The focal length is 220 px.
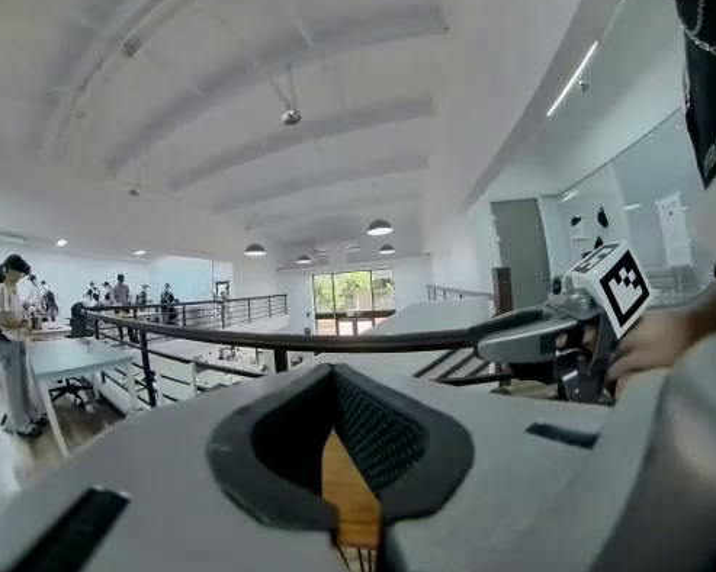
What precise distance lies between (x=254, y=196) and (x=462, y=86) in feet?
16.300

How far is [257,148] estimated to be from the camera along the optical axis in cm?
325.1

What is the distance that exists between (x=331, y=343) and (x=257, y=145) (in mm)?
3901

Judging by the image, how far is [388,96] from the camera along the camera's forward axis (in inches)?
98.73

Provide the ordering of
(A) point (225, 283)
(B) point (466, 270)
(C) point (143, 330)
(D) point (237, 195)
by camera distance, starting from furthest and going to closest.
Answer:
1. (A) point (225, 283)
2. (D) point (237, 195)
3. (B) point (466, 270)
4. (C) point (143, 330)

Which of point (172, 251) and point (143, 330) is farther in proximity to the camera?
point (172, 251)

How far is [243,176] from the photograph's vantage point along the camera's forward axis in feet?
13.295

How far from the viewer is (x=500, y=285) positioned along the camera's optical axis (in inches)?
87.60

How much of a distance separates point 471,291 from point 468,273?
0.317m

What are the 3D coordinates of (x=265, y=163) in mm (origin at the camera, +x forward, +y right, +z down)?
(3721, -1831, -2459)

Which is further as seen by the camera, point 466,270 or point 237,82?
point 466,270

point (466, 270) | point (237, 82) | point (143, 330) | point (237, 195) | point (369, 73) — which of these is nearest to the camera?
point (143, 330)

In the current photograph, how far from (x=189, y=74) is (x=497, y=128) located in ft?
10.708

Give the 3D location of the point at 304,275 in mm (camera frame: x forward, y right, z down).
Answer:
(8054, -2007, -391)

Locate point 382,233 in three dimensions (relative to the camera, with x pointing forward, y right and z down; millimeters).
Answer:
(4628, 543, -1127)

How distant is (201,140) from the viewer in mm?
2634

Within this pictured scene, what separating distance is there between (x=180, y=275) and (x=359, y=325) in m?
6.363

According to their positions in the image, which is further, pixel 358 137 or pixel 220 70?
pixel 358 137

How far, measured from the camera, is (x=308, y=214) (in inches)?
237.85

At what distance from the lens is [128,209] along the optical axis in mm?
2848

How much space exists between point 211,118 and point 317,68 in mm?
1776

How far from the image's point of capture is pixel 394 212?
21.582 ft

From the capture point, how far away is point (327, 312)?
8.067 m
